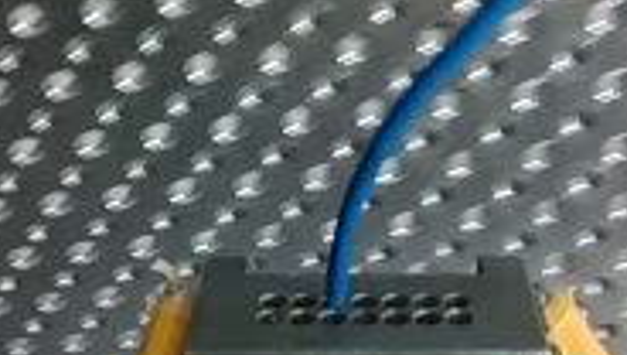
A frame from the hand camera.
<question>How far off is the point at (x=342, y=35) from whoever took this picture?</question>
<answer>About 25.1 cm.</answer>
<question>Let me know the depth of the point at (x=584, y=66).</question>
<answer>About 24.6 cm.</answer>
<question>Please compute the straight-line distance between the point at (x=148, y=141) and the point at (x=277, y=52).</question>
<answer>About 4.9 cm.</answer>
<question>At what distance from the camera does the point at (x=298, y=128) appear?</question>
<answer>About 27.1 cm.</answer>
<question>What's the depth to the point at (x=35, y=42)?</question>
<answer>About 26.5 cm.</answer>
<question>Find the distance between the point at (x=277, y=52) and the camera.</question>
<answer>About 25.7 cm.</answer>
<question>18 cm — is the point at (x=148, y=141) closer than that to the camera? Write 1 for yes and 0 for no.</question>
<answer>0</answer>
<question>Between the point at (x=298, y=128) and the point at (x=414, y=56), what's the distance?</question>
<answer>About 3.9 cm.</answer>
